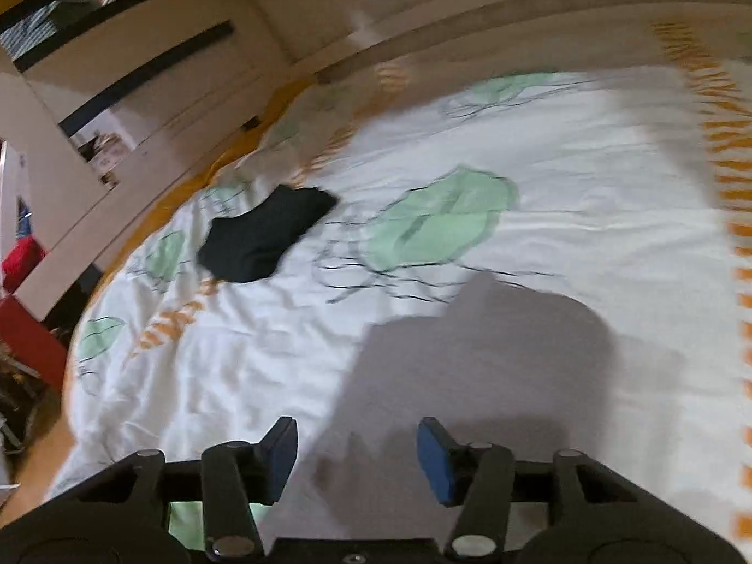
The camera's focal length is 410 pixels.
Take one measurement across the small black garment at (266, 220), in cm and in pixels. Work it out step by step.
Real size ≈ 23.0 cm
Edge pixels: (214, 278), (297, 188)
Size in pixels = √((297 - 214)² + (278 - 188)²) = 122 px
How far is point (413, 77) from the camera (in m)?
1.033
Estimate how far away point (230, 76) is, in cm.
115.5
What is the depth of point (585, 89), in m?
0.528
